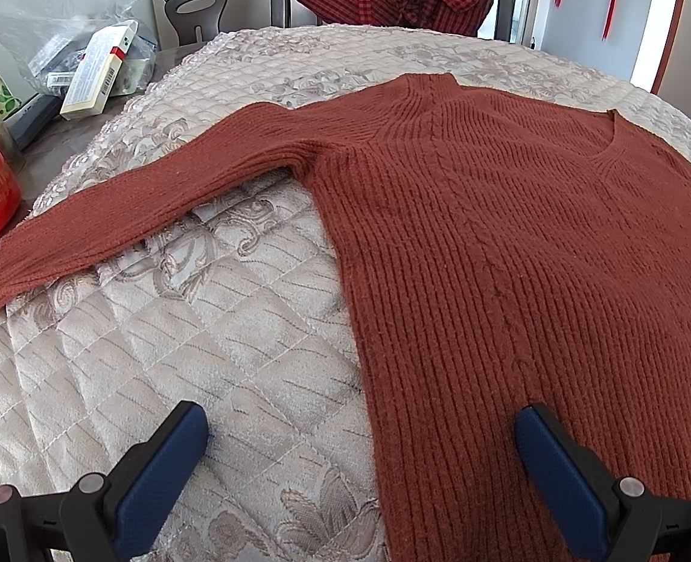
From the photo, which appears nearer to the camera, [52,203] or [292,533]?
[292,533]

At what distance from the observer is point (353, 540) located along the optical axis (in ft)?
0.28

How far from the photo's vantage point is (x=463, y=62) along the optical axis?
1.226 ft

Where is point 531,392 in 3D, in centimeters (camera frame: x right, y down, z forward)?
(6.0, 3.6, 10.5)

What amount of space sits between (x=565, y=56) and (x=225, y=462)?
3.42 metres

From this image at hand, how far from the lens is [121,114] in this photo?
11.36 inches

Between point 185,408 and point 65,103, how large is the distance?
43.4 centimetres

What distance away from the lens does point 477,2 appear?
59.0 centimetres

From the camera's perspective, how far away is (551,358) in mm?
112

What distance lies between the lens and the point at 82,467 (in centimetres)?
9.4

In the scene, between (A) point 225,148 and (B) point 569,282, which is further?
(A) point 225,148

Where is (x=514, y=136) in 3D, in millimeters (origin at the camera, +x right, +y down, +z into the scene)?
(117, -102, 226)

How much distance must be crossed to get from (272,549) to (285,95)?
0.31 m

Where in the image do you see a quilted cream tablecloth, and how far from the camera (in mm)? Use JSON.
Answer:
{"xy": [154, 365], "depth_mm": 123}

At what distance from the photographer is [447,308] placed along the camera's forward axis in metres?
0.13

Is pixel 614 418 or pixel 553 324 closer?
pixel 614 418

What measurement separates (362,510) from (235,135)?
19.7 centimetres

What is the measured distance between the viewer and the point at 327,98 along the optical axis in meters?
0.28

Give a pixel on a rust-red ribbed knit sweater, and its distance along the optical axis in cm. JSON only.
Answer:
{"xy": [547, 256], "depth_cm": 13.8}
